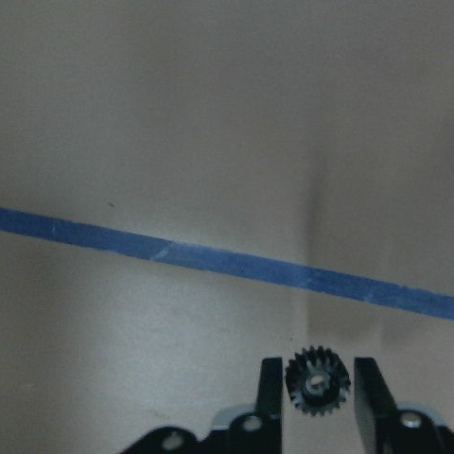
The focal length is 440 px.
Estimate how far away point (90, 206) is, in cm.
18.4
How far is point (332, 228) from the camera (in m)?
0.178
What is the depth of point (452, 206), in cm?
17.3
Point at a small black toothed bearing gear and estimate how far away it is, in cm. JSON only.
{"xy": [318, 382], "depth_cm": 15.5}
